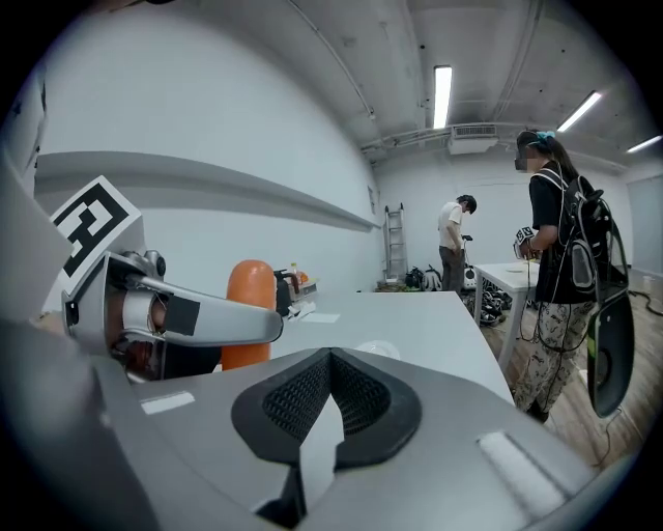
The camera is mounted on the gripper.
Determine whether the spot at pixel (254, 157) is positioned at a distance of less than 400 millimetres from the camera. Yes or no?
No.
The food at (250, 281) is how far from the camera, in mm? Roughly is fine. Reply in plain English.
124 millimetres or so.
Seen from the camera, which is farther off, the spot at pixel (323, 168) or the spot at pixel (198, 179)? Reply in plain English.
I think the spot at pixel (323, 168).
Tell me by how much the spot at pixel (374, 191) is farther from the camera than the spot at pixel (285, 330). Give it in mm. Roughly is fine. Reply in plain English.
Around 2646 millimetres, I think.
Tell me the distance between the camera and the spot at pixel (456, 256). Give it in mm. Roughly is fine. Reply in plain English.
It's 1559 millimetres away.
